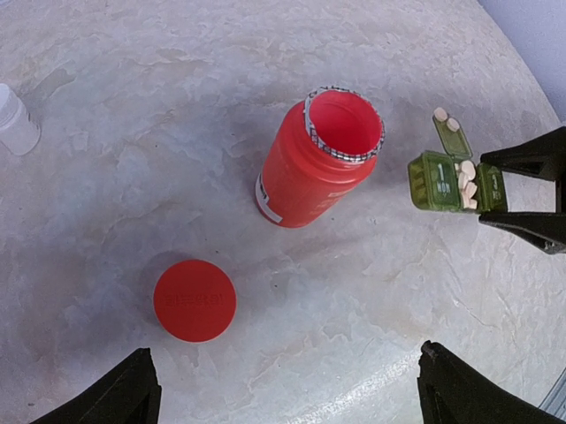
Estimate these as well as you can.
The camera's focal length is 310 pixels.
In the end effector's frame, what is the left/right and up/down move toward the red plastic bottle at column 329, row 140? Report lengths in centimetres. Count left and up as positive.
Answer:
(-2.0, +5.5)
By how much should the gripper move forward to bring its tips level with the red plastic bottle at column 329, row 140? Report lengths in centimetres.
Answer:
7.9
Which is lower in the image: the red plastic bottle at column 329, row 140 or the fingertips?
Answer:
the fingertips
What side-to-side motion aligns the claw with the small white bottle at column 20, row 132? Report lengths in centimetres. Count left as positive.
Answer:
+19.6
